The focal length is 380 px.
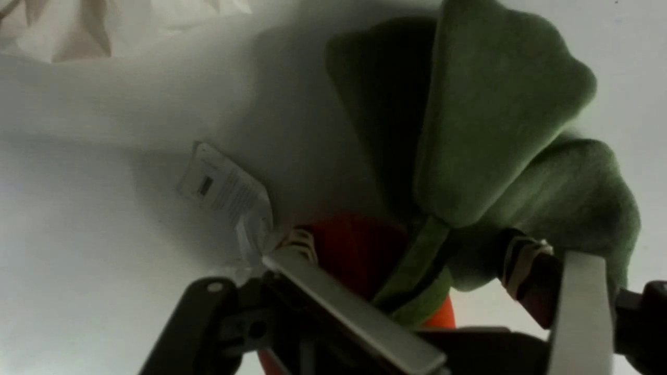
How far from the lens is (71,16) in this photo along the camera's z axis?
0.557 ft

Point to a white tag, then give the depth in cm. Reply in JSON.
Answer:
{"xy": [224, 182], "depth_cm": 19.5}

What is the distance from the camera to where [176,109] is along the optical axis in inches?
7.57

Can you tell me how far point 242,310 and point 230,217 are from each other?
0.323ft

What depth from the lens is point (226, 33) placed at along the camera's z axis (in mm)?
174

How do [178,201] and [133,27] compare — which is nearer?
[133,27]

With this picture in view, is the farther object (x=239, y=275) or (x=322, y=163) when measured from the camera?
(x=239, y=275)

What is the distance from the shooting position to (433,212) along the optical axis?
12.9cm

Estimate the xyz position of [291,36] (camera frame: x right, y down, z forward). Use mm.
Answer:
(-20, -68, 168)

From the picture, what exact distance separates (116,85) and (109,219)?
7.8cm

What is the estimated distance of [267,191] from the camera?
191 mm

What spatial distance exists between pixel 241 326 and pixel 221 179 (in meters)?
0.102

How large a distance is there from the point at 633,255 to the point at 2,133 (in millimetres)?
333

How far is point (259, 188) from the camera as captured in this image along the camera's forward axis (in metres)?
0.190

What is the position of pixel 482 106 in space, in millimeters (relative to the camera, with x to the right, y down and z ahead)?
(47, -26, 121)

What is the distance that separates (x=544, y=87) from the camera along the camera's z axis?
0.119m

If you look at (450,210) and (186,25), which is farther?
(186,25)

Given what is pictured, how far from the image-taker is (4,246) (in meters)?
0.254
